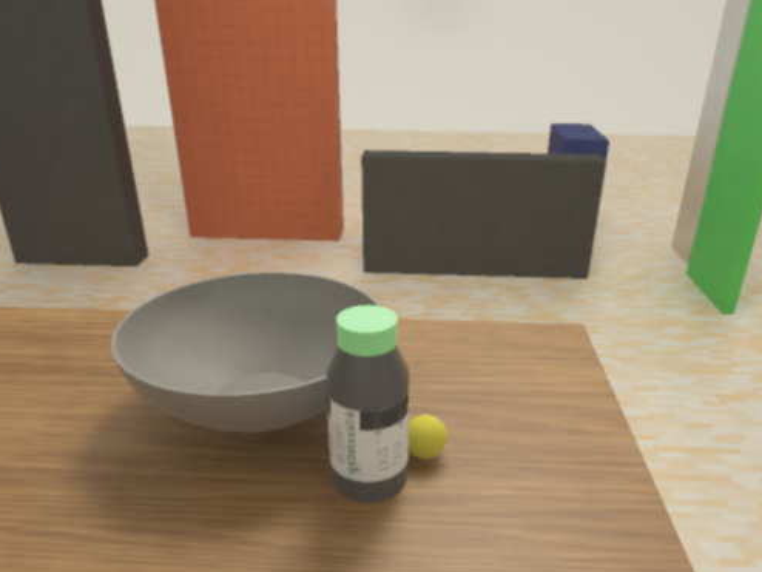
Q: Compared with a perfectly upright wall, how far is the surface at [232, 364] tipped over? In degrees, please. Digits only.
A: 55
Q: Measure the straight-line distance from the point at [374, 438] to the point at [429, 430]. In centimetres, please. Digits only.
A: 5.0
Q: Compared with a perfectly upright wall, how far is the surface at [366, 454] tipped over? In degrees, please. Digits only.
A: 0
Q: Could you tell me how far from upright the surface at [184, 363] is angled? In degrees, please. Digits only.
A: 49
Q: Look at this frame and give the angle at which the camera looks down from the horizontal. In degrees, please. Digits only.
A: 23
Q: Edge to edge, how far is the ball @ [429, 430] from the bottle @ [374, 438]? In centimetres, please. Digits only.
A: 0.4
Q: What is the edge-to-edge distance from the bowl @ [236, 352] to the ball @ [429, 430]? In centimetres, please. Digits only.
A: 3.8
